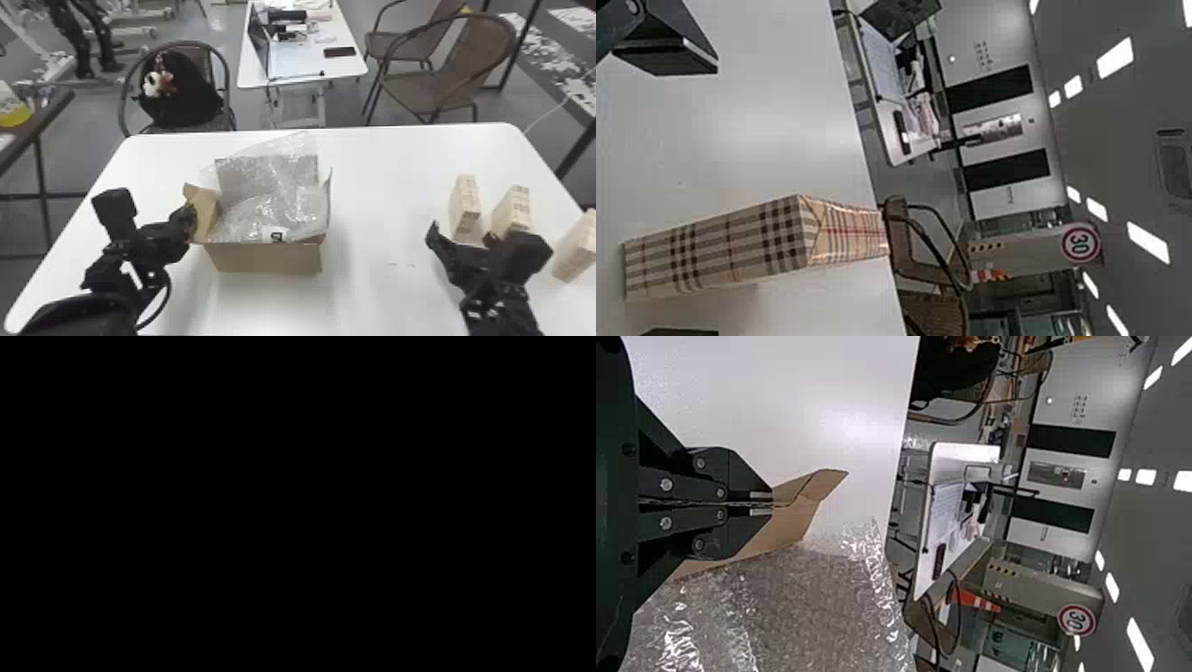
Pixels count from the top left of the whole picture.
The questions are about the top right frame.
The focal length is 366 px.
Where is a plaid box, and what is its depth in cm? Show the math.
Pixel: (714, 253)
Edge pixels: (744, 209), (757, 277)
Apparent size = sqrt((757 - 744)^2 + (277 - 209)^2) = 69 px
Real size: about 3.0 cm
Distance = focal length * real size / apparent size = 366 * 3.0 / 69 = 15.9 cm
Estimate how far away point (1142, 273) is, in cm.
519.2
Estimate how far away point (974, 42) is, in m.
9.33
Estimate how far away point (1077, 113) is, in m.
6.83
